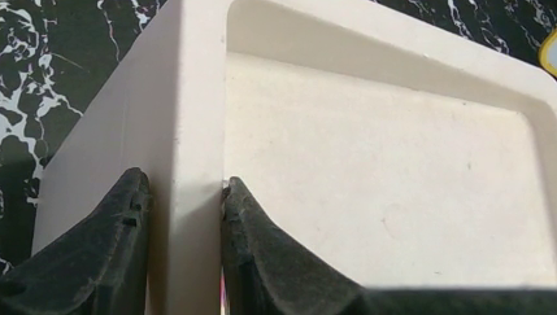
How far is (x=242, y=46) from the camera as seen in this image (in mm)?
179

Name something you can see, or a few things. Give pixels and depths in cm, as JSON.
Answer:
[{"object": "box", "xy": [183, 188], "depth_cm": 12.8}]

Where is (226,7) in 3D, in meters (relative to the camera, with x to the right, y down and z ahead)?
(-0.014, -0.041, 0.149)

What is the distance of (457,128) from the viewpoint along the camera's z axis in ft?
0.773

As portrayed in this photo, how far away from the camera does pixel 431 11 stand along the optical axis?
61.3 centimetres

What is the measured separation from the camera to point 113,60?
0.421m

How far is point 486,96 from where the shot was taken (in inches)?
9.53

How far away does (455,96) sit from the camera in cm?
23.7

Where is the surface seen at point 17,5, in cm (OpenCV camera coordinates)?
(-19.5, -11.4, 39.1)

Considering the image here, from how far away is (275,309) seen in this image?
0.065 metres

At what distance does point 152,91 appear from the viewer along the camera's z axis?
5.85 inches

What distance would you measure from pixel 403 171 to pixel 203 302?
112 mm

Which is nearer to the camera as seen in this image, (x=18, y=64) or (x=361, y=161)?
(x=361, y=161)

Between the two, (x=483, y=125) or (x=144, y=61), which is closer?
(x=144, y=61)

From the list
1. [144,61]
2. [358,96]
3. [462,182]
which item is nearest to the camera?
[144,61]

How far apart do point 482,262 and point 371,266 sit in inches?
2.12

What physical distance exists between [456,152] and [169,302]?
14.9cm

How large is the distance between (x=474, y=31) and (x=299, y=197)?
1.698ft
